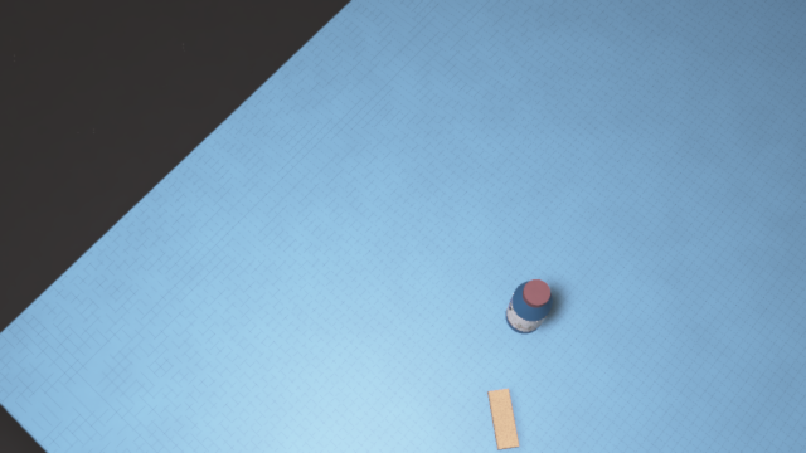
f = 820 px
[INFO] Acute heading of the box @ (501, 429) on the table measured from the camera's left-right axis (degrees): 82°
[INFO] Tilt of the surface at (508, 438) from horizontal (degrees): 0°
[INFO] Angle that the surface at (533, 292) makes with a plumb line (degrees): 89°
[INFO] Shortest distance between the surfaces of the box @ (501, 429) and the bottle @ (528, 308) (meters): 0.072 m
